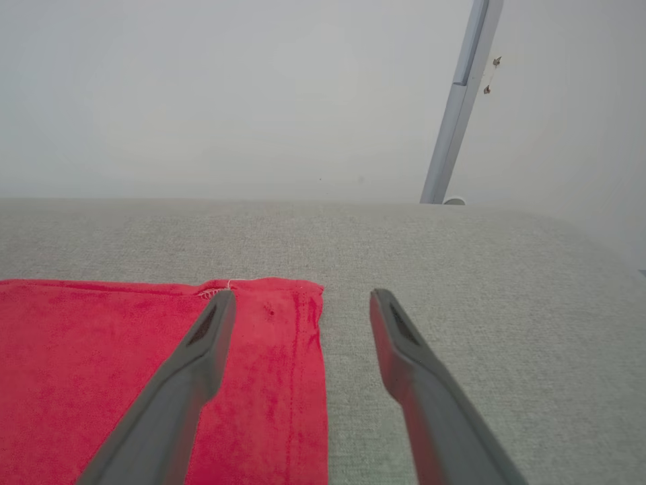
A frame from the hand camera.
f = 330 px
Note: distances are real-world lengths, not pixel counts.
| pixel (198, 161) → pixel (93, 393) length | 40.4 centimetres. |
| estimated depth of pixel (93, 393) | 16.4 centimetres. |
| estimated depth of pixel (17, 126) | 42.7 centimetres. |
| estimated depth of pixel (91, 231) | 28.5 centimetres. |
